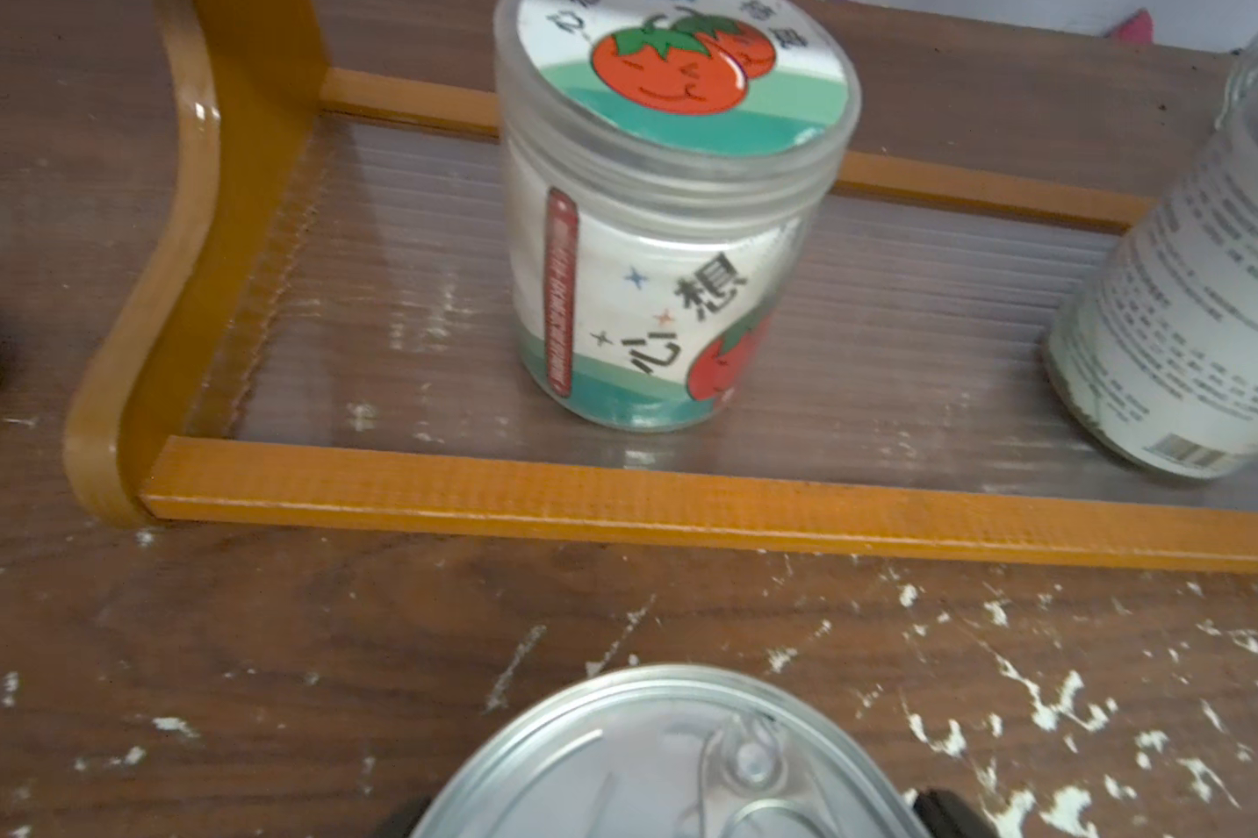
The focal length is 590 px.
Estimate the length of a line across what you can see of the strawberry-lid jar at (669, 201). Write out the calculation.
True size ~ 7.4 cm
Edges: (507, 201), (821, 201)
Size in pixels = 821 - 507 = 314 px
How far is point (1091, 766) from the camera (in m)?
0.178
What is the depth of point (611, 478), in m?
0.173
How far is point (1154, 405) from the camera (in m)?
0.199
